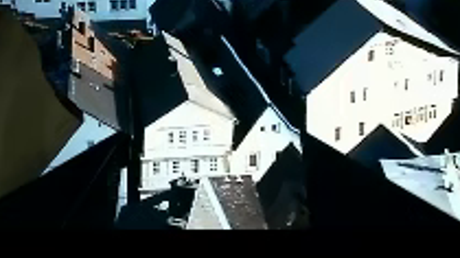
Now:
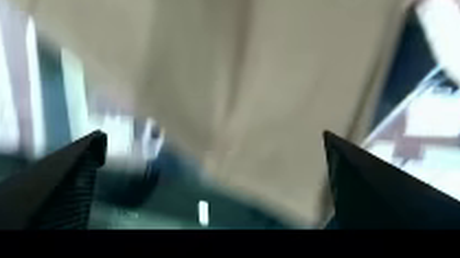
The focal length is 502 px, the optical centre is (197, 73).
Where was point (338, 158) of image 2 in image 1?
on the gripper
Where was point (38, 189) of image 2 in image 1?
on the gripper
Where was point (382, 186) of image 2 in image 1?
on the gripper
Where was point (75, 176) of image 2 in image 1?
on the gripper
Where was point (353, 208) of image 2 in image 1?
on the gripper
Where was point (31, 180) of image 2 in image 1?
on the gripper
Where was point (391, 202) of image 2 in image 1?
on the gripper
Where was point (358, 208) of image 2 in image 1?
on the gripper
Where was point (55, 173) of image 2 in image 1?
on the gripper
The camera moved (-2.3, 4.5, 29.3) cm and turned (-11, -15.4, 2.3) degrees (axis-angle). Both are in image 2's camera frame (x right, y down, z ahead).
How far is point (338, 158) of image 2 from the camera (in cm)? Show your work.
Match in image 1: it moves with the camera, so can't triangulate
Depth by eye: about 15.0 cm
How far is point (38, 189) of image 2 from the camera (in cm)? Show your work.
Match in image 1: it moves with the camera, so can't triangulate
Depth by eye: about 12.0 cm
